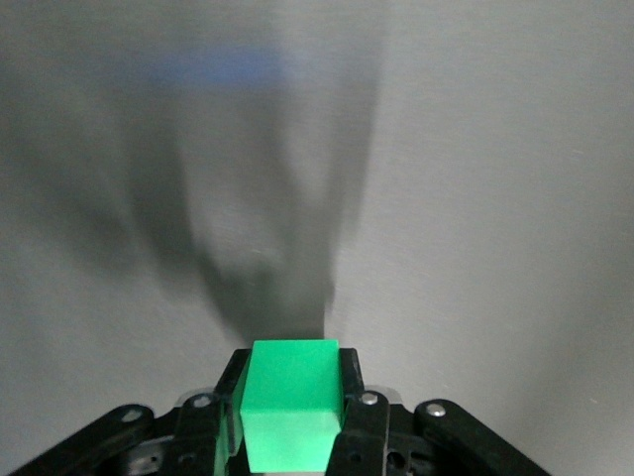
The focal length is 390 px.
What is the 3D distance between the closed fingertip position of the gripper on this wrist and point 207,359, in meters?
0.044

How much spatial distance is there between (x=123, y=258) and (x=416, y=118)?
0.397 feet

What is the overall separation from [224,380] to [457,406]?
3.02 inches

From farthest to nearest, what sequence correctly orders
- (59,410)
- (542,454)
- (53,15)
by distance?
(542,454), (59,410), (53,15)

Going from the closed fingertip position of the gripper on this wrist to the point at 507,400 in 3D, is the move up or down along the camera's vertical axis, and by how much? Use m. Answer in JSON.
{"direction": "down", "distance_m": 0.034}

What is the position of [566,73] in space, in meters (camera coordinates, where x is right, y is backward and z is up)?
(0.090, -0.138, 0.061)

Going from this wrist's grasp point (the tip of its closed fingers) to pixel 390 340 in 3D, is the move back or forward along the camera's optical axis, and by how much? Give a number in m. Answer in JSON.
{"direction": "forward", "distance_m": 0.026}

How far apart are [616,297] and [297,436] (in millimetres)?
184

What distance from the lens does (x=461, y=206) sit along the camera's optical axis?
0.524 feet

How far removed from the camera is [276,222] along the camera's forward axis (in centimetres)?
14.9

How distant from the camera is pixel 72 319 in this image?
0.505ft

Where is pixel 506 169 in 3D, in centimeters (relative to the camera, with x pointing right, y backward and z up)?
(7.5, -15.4, 3.0)

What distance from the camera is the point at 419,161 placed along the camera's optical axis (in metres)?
0.147

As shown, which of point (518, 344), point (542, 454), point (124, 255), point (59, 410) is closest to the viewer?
point (124, 255)

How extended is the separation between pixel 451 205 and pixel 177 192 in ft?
0.352

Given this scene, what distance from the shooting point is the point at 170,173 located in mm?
133

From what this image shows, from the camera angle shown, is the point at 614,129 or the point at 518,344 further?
the point at 518,344

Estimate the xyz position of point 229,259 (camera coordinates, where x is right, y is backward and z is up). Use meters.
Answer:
(-0.036, -0.153, -0.007)

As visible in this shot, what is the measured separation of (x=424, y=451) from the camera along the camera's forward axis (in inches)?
4.11

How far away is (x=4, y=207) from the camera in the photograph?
0.129m

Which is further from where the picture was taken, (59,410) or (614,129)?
(59,410)

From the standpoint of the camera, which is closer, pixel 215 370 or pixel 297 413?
pixel 297 413

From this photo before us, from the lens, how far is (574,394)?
241 millimetres

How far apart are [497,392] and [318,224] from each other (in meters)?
0.161

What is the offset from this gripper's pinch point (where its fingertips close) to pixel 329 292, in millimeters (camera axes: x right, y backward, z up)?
(14, -5, 40)

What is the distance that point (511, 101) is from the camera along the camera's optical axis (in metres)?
0.141

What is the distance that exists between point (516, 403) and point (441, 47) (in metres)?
0.212
